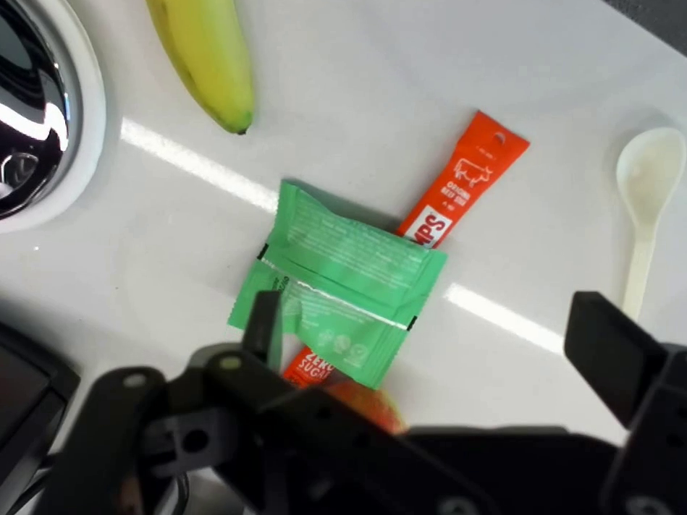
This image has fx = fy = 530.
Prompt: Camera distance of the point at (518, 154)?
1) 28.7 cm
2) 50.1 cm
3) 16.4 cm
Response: 1) 28.7 cm

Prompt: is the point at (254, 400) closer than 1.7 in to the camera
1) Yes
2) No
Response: 2) No

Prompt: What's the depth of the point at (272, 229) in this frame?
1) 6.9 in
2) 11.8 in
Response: 2) 11.8 in

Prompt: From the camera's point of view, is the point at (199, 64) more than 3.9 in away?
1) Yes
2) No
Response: 1) Yes

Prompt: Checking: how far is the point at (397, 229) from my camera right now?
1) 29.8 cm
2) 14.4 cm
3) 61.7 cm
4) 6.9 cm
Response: 1) 29.8 cm

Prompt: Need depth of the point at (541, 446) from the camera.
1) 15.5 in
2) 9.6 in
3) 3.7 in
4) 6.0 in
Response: 3) 3.7 in

